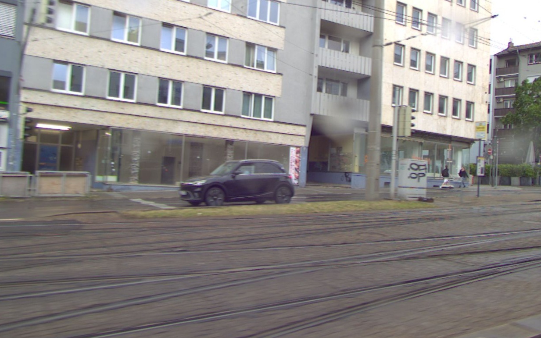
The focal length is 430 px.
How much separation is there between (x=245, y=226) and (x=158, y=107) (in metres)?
14.7

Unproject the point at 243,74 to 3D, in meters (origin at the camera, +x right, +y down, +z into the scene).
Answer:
(-1.54, -5.13, 24.27)

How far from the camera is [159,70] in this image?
71.5 ft

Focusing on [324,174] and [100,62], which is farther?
[324,174]

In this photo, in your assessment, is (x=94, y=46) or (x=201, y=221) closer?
(x=201, y=221)

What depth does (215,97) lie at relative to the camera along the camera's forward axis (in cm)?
2361

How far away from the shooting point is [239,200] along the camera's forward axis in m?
13.3

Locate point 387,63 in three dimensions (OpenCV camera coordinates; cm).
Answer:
(784, -681, 2904)

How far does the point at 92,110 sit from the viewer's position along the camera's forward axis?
20.3 metres

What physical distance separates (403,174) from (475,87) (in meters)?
21.3

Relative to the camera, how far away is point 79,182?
17579 millimetres

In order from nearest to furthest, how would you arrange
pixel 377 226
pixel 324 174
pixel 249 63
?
pixel 377 226
pixel 249 63
pixel 324 174

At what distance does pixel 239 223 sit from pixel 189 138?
20381 mm

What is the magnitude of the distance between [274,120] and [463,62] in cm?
1721

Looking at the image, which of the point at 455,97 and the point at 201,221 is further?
the point at 455,97

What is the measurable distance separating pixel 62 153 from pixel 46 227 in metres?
24.0

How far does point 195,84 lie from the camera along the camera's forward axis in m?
22.8

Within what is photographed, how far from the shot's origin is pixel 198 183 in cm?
1409

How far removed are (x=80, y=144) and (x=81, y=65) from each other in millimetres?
5551

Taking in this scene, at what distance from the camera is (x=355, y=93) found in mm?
27663

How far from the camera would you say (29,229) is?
8.19m

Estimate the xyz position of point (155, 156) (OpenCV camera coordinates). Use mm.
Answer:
(-8008, -854, 30036)

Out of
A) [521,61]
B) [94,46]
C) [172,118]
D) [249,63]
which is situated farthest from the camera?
[521,61]
